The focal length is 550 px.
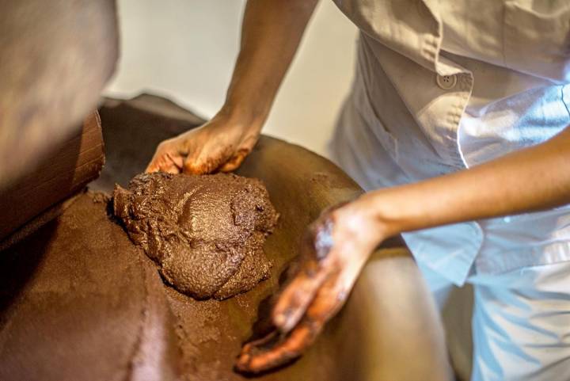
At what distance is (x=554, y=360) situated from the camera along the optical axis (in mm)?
974

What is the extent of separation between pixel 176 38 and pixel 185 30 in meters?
0.04

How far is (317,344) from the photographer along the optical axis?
73cm

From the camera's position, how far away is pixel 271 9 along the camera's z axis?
960 millimetres

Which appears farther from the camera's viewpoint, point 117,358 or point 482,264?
point 482,264

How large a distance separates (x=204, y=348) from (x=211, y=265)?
114 millimetres

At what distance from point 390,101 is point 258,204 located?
31cm

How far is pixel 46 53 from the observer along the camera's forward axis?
47 cm

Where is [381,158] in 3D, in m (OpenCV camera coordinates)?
(0.19, -0.07, 1.11)

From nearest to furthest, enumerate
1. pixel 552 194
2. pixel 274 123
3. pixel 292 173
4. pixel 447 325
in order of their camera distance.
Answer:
1. pixel 552 194
2. pixel 292 173
3. pixel 447 325
4. pixel 274 123

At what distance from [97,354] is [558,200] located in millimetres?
580

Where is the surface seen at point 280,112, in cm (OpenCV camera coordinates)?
(-1, -25, 180)

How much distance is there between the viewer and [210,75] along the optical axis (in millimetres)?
1813

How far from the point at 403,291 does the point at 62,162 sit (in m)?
0.50

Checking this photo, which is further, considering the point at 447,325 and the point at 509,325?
the point at 447,325

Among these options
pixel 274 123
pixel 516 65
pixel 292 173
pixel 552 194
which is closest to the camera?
pixel 552 194

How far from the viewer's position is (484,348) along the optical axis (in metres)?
1.09

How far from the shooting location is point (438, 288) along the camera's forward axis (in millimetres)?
1315

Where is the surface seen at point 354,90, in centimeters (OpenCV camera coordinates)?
(15, -22, 122)

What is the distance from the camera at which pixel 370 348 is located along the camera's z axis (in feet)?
2.14

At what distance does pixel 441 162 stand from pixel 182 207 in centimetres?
44

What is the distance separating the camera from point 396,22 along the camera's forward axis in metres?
0.79

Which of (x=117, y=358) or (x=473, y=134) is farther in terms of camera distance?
(x=473, y=134)
